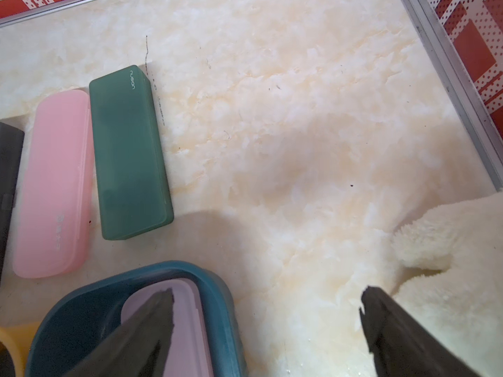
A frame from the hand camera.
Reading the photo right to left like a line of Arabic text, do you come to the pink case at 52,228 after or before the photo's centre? After
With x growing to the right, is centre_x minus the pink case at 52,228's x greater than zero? Yes
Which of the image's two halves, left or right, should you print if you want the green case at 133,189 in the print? Left
